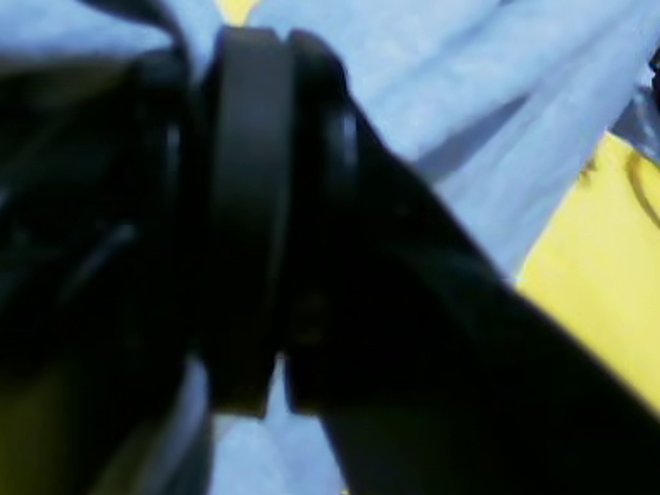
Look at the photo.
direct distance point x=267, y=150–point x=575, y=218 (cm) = 68.8
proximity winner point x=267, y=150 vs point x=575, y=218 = point x=267, y=150
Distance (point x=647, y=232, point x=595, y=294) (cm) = 10.9
